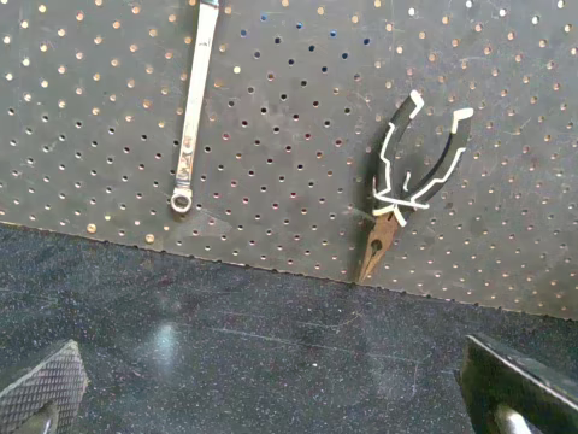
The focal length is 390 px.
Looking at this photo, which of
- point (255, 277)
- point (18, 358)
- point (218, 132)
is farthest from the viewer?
point (255, 277)

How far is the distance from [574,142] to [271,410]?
32.0 centimetres

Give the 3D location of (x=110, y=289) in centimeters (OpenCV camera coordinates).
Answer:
(-14.1, 5.7, 29.8)

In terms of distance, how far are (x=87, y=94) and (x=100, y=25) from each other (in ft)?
0.167

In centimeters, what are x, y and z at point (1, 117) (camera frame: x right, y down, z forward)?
(-22.7, -7.9, 29.1)

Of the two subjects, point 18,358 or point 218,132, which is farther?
point 218,132

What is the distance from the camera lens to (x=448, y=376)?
1.022 feet

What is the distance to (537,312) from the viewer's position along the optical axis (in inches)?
16.21

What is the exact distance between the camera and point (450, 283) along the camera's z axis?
1.282 ft

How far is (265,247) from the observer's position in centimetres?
35.6

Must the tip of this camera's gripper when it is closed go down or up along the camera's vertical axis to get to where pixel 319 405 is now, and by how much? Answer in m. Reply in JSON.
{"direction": "down", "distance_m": 0.089}

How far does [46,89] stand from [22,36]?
3.8cm

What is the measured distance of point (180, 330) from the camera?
0.925 feet

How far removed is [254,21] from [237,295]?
0.702ft

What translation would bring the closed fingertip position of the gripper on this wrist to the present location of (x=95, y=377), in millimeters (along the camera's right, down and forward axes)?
(-114, 64, 138)

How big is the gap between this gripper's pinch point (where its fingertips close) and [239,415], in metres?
0.169

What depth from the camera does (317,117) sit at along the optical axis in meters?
0.311

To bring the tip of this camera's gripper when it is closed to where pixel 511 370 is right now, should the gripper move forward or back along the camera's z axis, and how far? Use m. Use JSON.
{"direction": "back", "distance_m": 0.018}

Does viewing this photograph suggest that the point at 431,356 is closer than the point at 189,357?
No

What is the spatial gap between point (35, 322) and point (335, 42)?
0.954 feet

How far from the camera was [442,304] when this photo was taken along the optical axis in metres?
0.389

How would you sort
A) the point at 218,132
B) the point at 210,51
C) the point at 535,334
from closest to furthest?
the point at 210,51 → the point at 218,132 → the point at 535,334

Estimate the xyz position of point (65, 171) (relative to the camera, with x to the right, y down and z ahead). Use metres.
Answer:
(-0.187, -0.038, 0.313)

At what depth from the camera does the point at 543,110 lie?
324 mm

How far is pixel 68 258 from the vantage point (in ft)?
1.031

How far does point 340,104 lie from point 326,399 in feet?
0.709

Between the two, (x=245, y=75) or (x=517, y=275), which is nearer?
(x=245, y=75)
